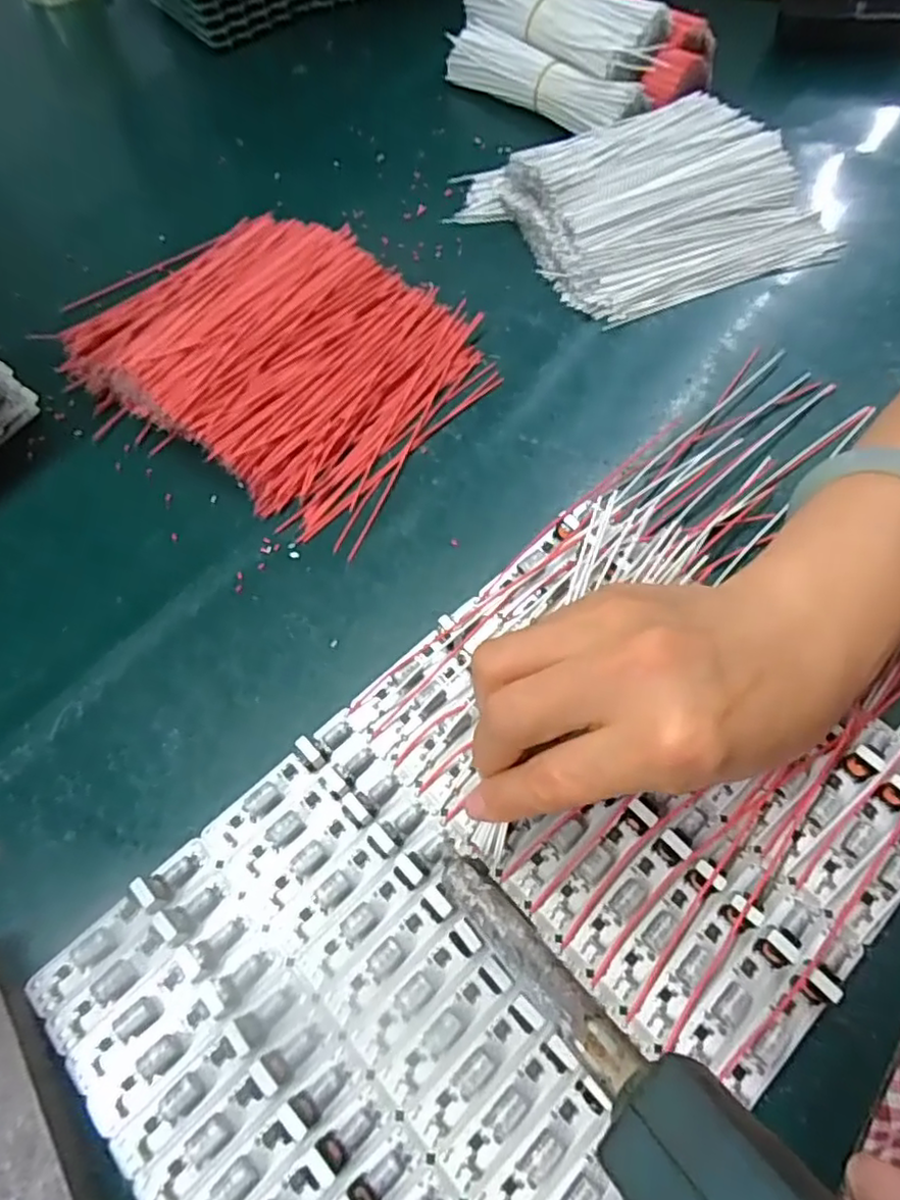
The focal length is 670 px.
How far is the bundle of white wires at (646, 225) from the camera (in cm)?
40.4
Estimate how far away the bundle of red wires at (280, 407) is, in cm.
36.3
